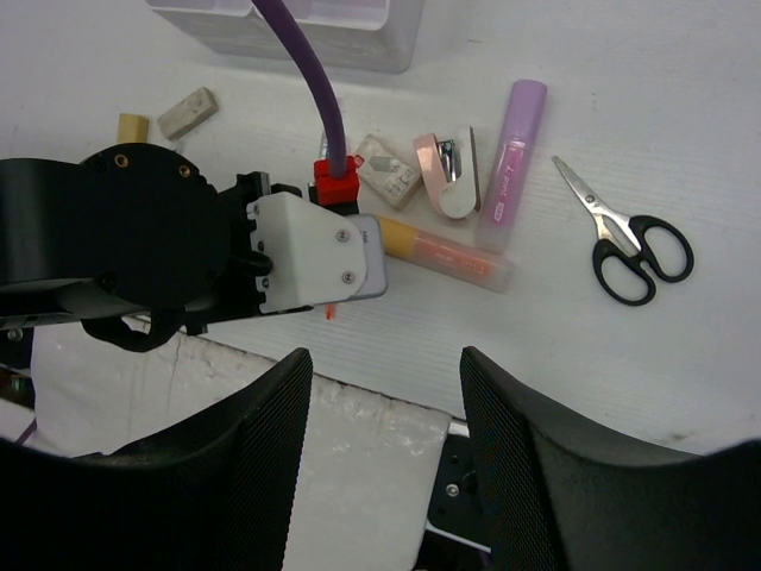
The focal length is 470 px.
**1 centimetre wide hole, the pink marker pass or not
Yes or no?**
No

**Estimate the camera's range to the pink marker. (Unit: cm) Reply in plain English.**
Around 31.2 centimetres.

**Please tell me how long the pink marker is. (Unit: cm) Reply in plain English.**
11.7 centimetres end to end.

